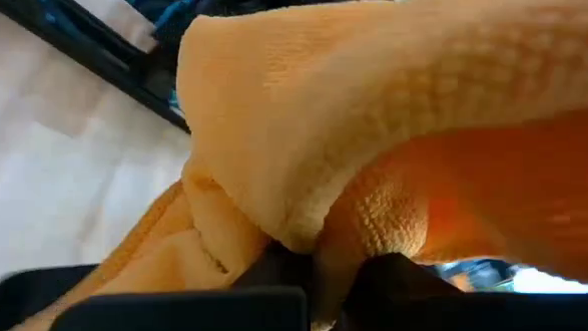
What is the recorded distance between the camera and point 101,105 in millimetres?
408

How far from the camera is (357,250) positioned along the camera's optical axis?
7.3 centimetres

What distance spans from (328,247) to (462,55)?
1.95 inches

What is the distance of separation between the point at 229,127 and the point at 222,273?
0.137 feet

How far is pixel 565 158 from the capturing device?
7.7 cm

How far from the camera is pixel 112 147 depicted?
0.391 m

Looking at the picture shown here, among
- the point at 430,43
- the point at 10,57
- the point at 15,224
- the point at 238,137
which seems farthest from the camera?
the point at 10,57

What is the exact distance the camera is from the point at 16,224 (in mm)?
274

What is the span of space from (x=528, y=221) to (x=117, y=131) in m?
0.433

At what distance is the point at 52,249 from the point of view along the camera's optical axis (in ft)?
0.937

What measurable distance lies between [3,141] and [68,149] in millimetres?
54

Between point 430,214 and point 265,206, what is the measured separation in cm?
4.7

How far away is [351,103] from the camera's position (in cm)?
6.6

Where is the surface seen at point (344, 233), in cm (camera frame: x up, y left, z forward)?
(-1.6, -1.2, 7.7)

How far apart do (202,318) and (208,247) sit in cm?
6.6

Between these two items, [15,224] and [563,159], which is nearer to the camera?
[563,159]

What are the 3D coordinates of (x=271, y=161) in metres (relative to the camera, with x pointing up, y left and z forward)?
(0.001, 0.005, 0.075)

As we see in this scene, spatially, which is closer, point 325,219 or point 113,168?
point 325,219

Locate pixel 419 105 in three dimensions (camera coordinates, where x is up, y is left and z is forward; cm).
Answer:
(1.2, -2.4, 6.3)

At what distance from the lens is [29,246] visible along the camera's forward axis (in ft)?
0.897

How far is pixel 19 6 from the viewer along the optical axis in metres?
0.361

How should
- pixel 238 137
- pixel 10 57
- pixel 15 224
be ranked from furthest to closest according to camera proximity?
pixel 10 57, pixel 15 224, pixel 238 137
